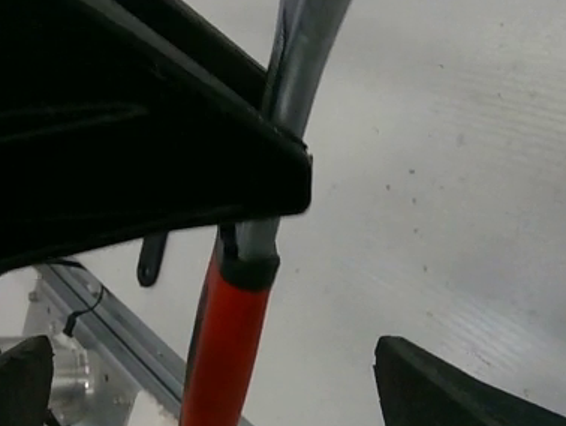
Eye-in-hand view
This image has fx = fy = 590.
<question>From where this photo was taken, how far away is the point at <35, 384> (centimeters)? A rough figure will do.</question>
<answer>13</answer>
<question>What depth does the camera see the point at <559, 170> at (centimeters)? A rough figure will do.</question>
<answer>28</answer>
<question>I'd like the distance from the camera to the point at <283, 302>. I need it in centimeters. A rough figure will do.</question>
<answer>37</answer>
